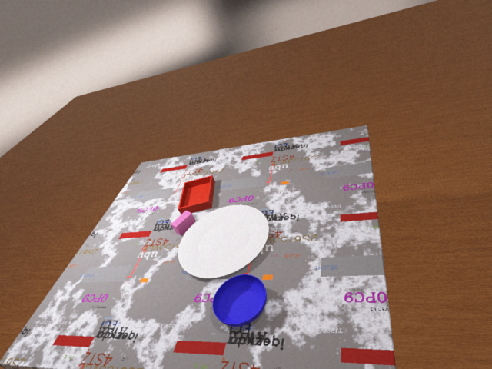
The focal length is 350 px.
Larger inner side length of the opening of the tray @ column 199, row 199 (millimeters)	134
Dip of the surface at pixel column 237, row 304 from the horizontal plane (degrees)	0
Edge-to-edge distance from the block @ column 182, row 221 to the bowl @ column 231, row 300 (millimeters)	285
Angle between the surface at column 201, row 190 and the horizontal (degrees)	0
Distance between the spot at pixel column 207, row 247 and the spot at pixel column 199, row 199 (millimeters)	238
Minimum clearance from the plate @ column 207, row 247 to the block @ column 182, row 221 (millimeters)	13
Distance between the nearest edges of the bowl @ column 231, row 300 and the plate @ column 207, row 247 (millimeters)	34
